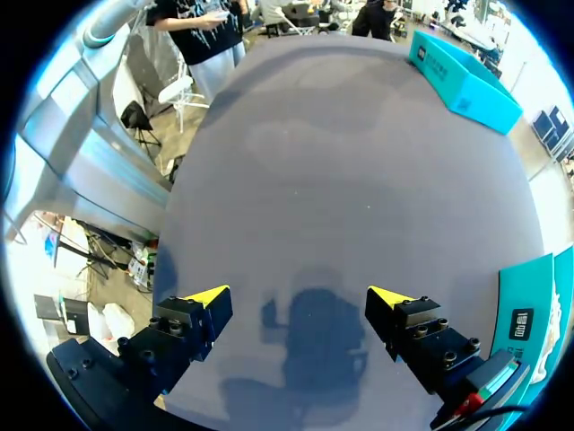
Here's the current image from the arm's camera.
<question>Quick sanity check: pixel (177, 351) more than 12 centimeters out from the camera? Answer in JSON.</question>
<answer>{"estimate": false}</answer>
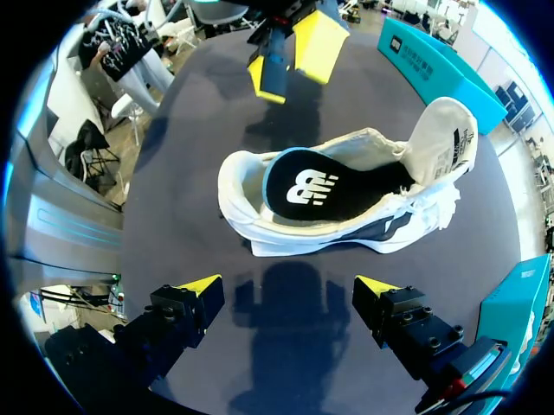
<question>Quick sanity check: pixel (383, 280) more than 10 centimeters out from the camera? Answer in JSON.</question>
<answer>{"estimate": true}</answer>
